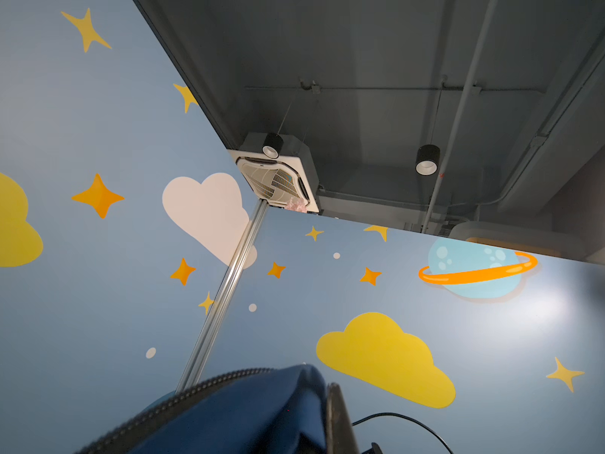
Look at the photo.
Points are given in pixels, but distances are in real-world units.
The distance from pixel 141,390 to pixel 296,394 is 28 inches.
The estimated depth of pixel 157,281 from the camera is 24 inches.
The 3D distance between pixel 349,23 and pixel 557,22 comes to 53 inches.
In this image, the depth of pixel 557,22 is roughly 63 inches.
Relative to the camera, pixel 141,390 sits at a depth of 24 inches.
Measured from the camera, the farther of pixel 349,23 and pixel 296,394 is pixel 349,23.
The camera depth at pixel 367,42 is 84 inches.
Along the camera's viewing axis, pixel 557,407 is 19 inches out.
